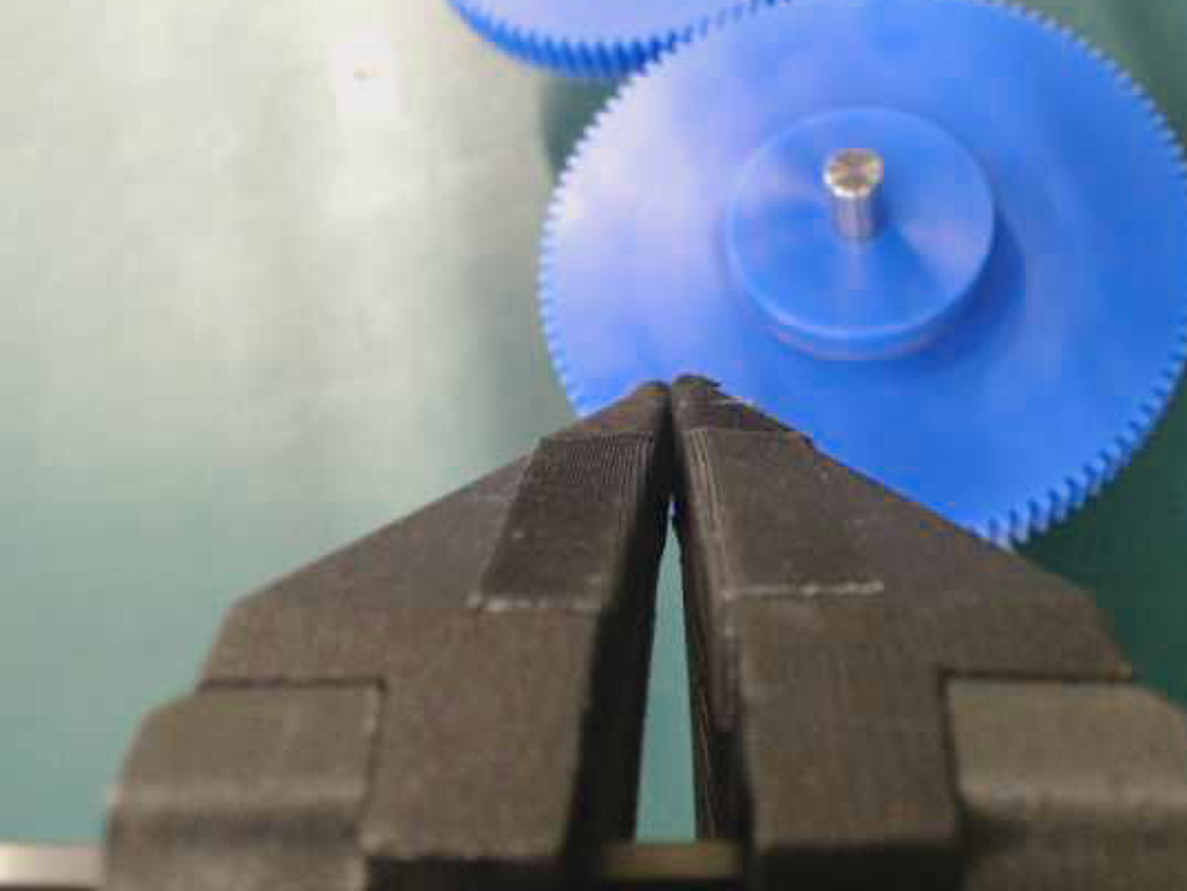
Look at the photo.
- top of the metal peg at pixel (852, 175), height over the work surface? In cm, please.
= 8.0
